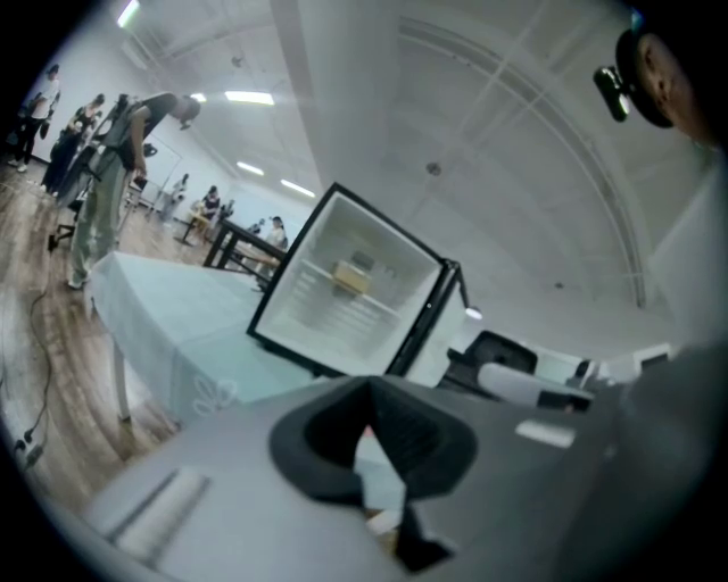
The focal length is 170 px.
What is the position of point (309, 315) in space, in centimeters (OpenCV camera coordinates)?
(-20.0, 8.8, 59.8)

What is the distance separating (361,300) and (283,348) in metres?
0.327

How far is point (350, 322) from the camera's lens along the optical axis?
63.7 cm

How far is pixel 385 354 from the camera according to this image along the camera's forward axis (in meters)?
0.503

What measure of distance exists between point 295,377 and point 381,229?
44.4 centimetres

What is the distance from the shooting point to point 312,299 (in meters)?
0.595

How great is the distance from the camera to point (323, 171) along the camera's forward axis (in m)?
1.814

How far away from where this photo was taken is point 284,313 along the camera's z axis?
1.849ft

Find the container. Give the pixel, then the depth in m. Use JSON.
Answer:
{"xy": [350, 275], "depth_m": 0.434}

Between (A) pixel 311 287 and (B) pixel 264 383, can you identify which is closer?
(B) pixel 264 383

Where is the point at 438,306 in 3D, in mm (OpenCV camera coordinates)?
(202, 42, 451)

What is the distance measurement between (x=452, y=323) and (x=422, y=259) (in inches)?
11.93

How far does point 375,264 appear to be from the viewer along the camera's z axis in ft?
2.112

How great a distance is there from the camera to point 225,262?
1.078 metres

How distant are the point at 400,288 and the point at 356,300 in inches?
6.78

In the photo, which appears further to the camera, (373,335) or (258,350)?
(373,335)

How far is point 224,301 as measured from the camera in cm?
48.7

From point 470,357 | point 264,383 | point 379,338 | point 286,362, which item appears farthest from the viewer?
point 470,357
